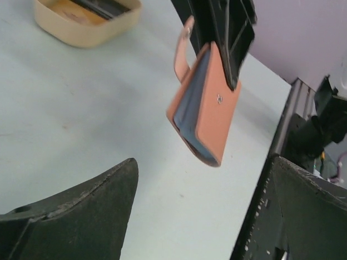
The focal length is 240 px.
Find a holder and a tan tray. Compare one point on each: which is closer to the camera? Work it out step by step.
Holder: at (208, 105), depth ≈ 20.6 cm
Tan tray: at (76, 25), depth ≈ 33.3 cm
Comparison: 20.6 < 33.3
Closer to the camera: holder
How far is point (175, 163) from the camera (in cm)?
32.3
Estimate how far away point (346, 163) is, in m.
0.544
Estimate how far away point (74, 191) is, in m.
0.091
